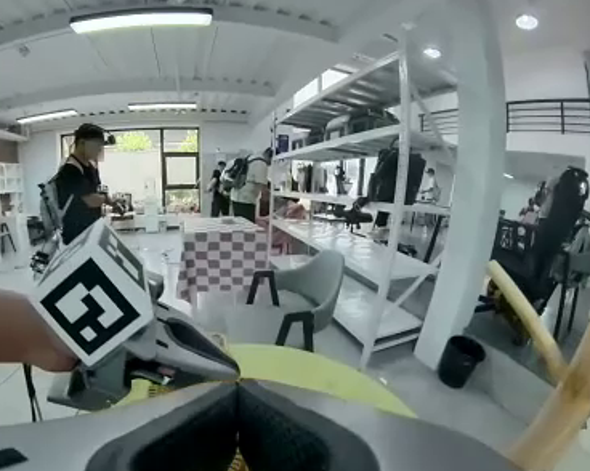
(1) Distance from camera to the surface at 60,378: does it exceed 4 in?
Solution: yes
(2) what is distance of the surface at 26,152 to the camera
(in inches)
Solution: It's about 124.8 in away.
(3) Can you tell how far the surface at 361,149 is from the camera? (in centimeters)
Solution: Looks like 196.2 cm.
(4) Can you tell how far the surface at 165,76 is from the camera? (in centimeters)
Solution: Around 307.0 cm.
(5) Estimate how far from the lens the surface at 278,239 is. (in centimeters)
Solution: Somewhere near 353.6 cm.
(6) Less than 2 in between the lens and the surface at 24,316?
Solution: no
